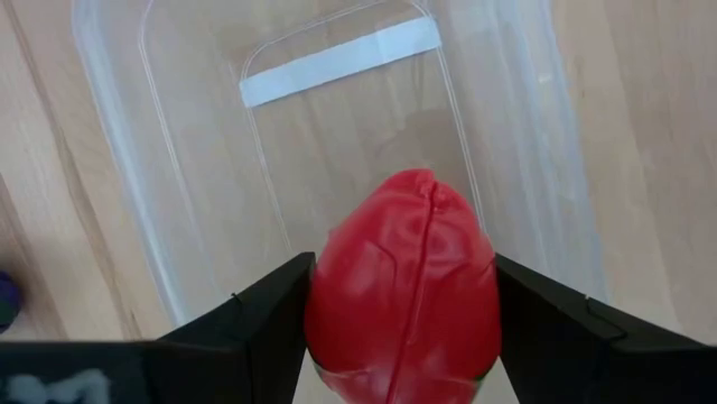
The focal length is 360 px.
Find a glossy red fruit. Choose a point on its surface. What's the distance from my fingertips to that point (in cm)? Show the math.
Where the fingertips would meet: pixel (395, 265), depth ≈ 10.9 cm
Glossy red fruit: pixel (401, 321), depth ≈ 7.5 cm
Ahead = object depth − fingertip depth = 7.5 − 10.9 = -3.4 cm
Right of the fingertips ≈ -0.2 cm
Down from the fingertips ≈ 0.6 cm
Straight-line distance = √(ahead² + right² + down²) = √((-3.4)² + (-0.2)² + 0.6²) = 3.5 cm
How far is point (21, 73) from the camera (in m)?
0.173
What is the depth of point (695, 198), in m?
0.123
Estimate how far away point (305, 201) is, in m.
0.152
